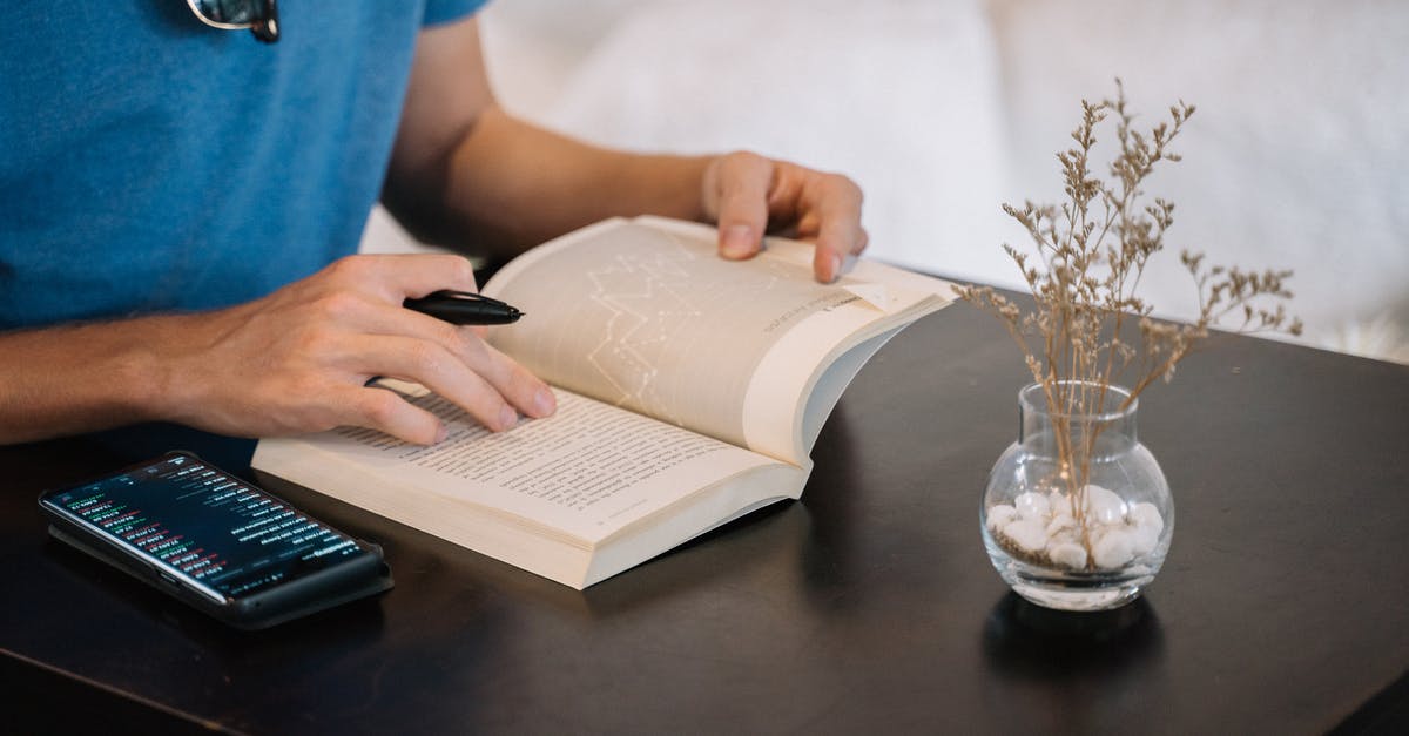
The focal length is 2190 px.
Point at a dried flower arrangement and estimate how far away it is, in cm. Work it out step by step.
Location: (1106, 312)
Edges: (1064, 566), (1123, 88)
Span in pixels = √((1123 − 1064)² + (566 − 88)²) = 482 px
Real span ≈ 16.4 cm
Depth = focal length × real span ÷ span in pixels = 2190 × 16.4 ÷ 482 = 74.5 cm
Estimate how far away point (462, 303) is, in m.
0.91
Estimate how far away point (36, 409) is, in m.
0.92
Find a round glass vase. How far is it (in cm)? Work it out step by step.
Location: (1078, 499)
Edges: (1076, 380), (1078, 609)
Span in pixels = √((1078 − 1076)² + (609 − 380)²) = 229 px
Real span ≈ 7.8 cm
Depth = focal length × real span ÷ span in pixels = 2190 × 7.8 ÷ 229 = 74.6 cm
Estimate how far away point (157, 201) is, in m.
1.09
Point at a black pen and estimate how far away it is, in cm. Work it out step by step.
Location: (464, 308)
Edges: (402, 302), (523, 315)
Span in pixels = √((523 − 402)² + (315 − 302)²) = 122 px
Real span ≈ 5.0 cm
Depth = focal length × real span ÷ span in pixels = 2190 × 5.0 ÷ 122 = 89.8 cm
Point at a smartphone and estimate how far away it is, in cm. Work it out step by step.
Location: (214, 541)
Edges: (42, 494), (389, 587)
Span in pixels = √((389 − 42)² + (587 − 494)²) = 359 px
Real span ≈ 12.8 cm
Depth = focal length × real span ÷ span in pixels = 2190 × 12.8 ÷ 359 = 78.1 cm
